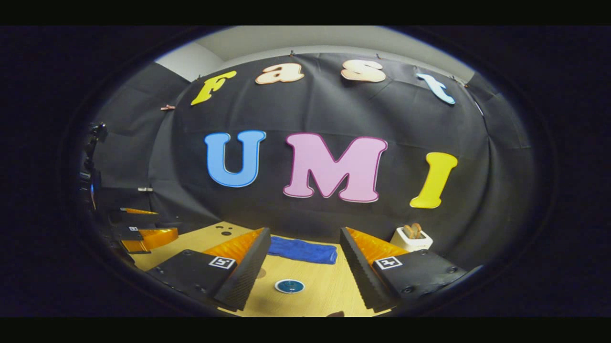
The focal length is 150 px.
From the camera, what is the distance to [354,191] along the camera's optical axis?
0.515m

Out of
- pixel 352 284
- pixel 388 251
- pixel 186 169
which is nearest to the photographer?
pixel 388 251

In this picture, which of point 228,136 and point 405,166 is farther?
point 228,136

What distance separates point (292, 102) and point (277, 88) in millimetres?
130

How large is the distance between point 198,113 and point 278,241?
0.863 m

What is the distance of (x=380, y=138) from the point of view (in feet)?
1.496

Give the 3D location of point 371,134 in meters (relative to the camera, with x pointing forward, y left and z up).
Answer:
(0.463, -0.242, 0.203)

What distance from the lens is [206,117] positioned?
1.695ft

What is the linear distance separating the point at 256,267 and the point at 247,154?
581 millimetres

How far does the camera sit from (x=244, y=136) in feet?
1.866

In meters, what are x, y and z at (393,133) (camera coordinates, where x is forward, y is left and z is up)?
(0.438, -0.331, 0.215)

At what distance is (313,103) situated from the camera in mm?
487

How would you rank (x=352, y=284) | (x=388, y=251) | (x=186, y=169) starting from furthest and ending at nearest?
(x=186, y=169), (x=352, y=284), (x=388, y=251)

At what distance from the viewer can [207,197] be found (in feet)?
2.153

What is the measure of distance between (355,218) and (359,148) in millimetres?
308

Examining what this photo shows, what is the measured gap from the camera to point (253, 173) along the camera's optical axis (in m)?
0.589

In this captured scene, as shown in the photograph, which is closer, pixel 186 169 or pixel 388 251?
pixel 388 251

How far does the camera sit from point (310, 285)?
1.199 feet

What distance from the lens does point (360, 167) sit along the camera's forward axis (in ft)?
1.617

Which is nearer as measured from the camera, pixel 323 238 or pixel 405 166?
pixel 405 166

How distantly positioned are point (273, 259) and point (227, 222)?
1.335ft

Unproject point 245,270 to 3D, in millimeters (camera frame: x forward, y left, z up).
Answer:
(63, 36, -59)

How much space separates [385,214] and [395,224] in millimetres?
87
